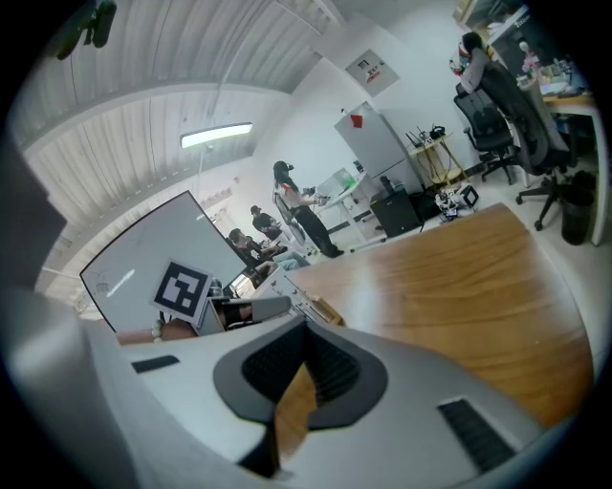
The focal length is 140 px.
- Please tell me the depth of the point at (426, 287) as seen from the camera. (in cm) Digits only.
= 18.8
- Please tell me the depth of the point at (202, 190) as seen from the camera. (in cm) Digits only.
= 318.4
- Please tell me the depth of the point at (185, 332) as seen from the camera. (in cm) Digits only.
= 12.5
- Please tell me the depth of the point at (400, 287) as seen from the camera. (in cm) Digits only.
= 22.8
